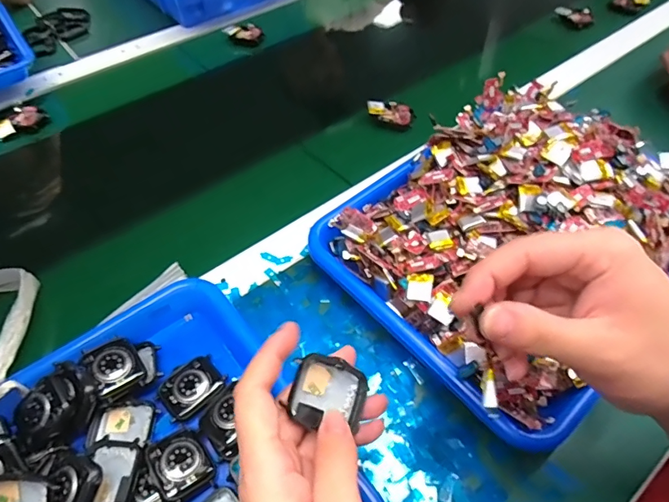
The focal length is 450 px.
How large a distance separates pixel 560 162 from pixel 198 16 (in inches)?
22.28

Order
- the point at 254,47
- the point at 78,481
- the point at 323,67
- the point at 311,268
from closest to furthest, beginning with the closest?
the point at 78,481 → the point at 311,268 → the point at 254,47 → the point at 323,67

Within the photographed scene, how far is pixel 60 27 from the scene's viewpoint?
26.56 inches

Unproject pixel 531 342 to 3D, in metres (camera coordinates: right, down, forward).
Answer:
(0.090, 0.042, 0.203)

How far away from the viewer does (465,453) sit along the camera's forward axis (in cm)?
31.5

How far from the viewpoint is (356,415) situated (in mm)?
252

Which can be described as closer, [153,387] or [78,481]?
[78,481]

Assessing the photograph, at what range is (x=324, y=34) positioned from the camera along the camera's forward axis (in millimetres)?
1230

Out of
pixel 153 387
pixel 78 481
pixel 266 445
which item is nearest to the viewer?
pixel 266 445

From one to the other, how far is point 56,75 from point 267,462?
626mm

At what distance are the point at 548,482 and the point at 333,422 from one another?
0.178 m

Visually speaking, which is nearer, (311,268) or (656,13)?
(311,268)

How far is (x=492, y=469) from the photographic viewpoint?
0.309 meters

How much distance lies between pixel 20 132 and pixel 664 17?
113.4cm

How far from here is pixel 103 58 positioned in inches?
24.91

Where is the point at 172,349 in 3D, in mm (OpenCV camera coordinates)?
(-128, 79, 355)

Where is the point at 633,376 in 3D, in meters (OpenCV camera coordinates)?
(0.130, 0.054, 0.193)

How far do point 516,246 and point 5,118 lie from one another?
0.592 m

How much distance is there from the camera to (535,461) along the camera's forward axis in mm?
310

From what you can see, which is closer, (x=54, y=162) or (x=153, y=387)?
(x=153, y=387)

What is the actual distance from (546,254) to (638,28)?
1.033 m

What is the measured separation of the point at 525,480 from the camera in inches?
12.03

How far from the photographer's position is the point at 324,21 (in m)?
1.248
